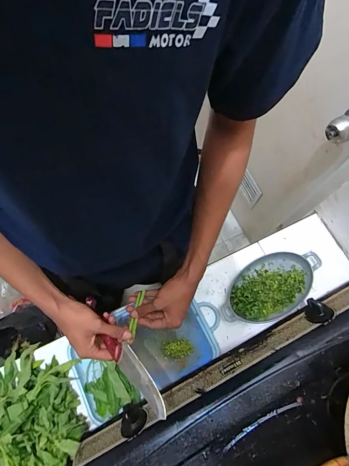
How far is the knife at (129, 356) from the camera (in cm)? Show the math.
Opposite edges: (116, 310), (159, 420)
True size parallel to the image plane ≈ 20.2 cm
Size in pixels = √((159 - 116)² + (420 - 310)²) = 118 px
Focal length ≈ 270 px
Depth = focal length · true size / size in pixels = 270 · 20.2 / 118 = 46.2 cm
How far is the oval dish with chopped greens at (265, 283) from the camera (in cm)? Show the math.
Opposite edges: (222, 316), (318, 256)
True size parallel to the image plane ≈ 26.4 cm
Size in pixels = √((318 - 222)² + (316 - 256)²) = 113 px
Depth = focal length · true size / size in pixels = 270 · 26.4 / 113 = 63.1 cm
